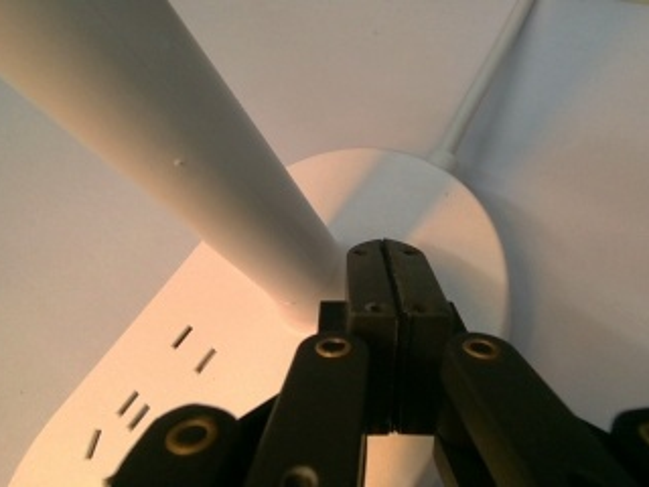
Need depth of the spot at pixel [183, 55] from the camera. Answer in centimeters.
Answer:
6.1
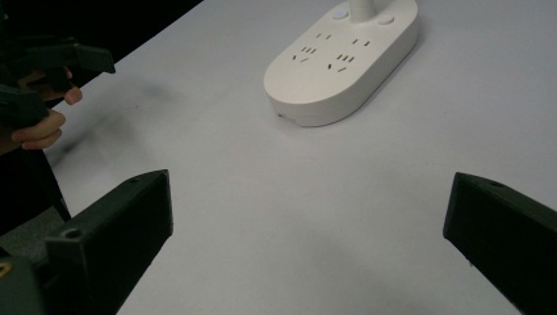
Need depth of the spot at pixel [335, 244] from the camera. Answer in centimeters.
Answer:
18.7
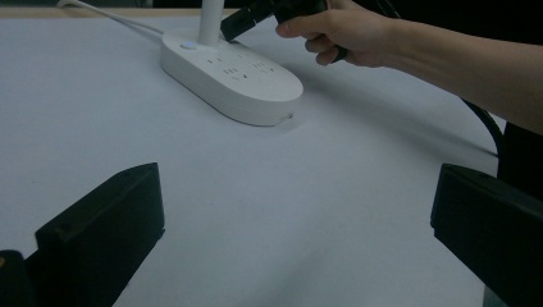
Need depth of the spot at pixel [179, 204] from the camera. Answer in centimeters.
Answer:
18.4
